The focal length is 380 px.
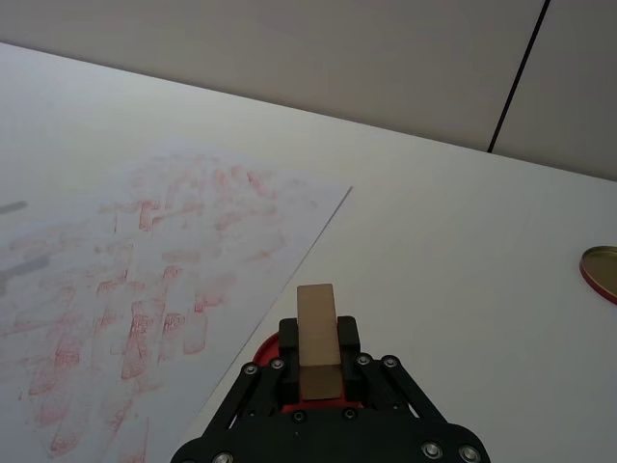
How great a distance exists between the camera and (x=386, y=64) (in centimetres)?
41.1

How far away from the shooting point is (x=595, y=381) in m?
0.223

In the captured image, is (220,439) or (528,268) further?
(528,268)

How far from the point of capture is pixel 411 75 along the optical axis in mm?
408

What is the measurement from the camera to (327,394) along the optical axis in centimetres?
16.0

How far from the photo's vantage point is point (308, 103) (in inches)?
18.83

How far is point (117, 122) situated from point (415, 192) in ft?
1.125

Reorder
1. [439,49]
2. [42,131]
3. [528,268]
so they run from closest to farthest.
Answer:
[528,268]
[439,49]
[42,131]

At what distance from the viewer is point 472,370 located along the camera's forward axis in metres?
0.225

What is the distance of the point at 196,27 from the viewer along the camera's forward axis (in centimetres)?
47.5

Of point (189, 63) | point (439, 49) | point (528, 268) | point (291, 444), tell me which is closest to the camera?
point (291, 444)

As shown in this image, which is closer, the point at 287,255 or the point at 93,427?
the point at 93,427

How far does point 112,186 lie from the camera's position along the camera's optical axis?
0.343 meters

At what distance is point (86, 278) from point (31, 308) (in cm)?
3.5

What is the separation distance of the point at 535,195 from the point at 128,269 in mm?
362

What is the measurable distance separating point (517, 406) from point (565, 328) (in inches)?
2.99

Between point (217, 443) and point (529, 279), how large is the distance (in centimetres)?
26.4

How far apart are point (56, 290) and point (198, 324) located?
10.0 centimetres

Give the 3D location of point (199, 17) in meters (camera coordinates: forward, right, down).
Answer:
(0.466, -0.132, -0.265)

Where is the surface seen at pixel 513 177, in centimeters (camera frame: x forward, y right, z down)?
(38.1, 21.0, -5.5)

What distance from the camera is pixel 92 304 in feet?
0.799

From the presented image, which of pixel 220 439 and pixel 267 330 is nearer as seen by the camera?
pixel 220 439

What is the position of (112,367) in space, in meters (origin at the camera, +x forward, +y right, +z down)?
(0.213, -0.110, 0.077)
